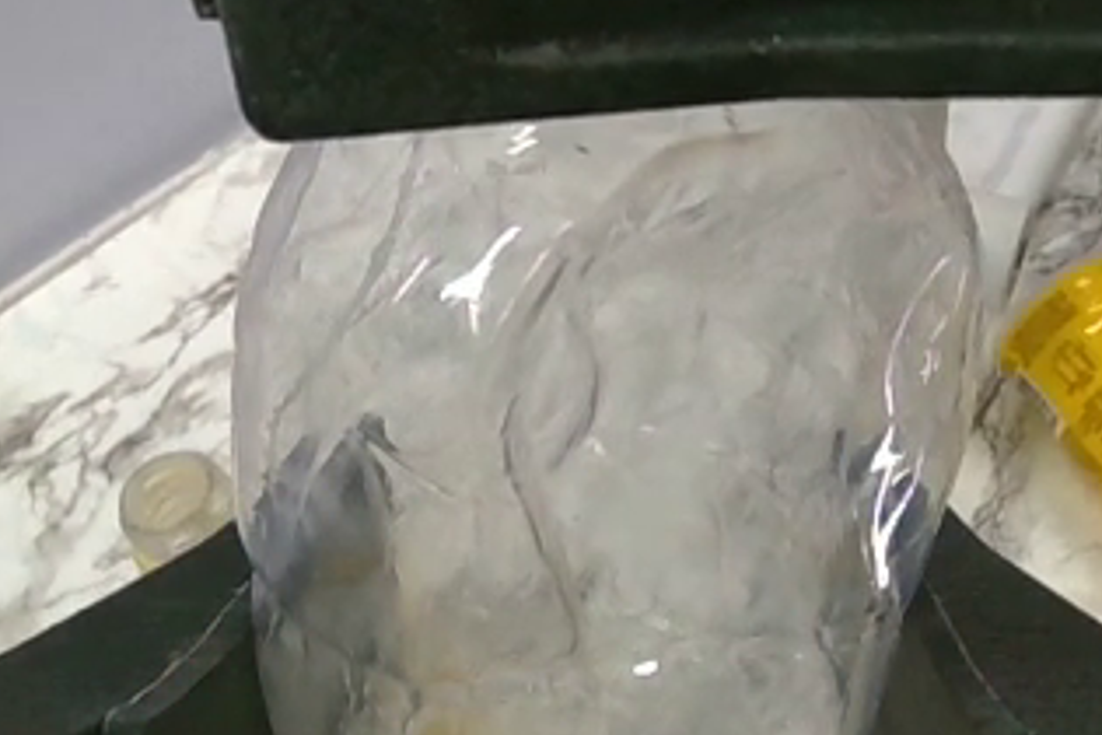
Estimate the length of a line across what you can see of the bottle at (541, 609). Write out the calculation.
True span ≈ 4.3 cm
Edges: (257, 609), (900, 609)
Span in pixels = 900 − 257 = 643 px
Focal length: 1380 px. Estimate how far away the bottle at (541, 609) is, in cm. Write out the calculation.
Distance = focal length × true span ÷ span in pixels = 1380 × 4.3 ÷ 643 = 9.2 cm
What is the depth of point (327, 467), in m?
0.09
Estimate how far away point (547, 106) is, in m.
0.07
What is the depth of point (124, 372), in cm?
65.0
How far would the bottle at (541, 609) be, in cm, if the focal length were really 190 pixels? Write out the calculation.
Distance = focal length × true span ÷ span in pixels = 190 × 4.3 ÷ 643 = 1.3 cm
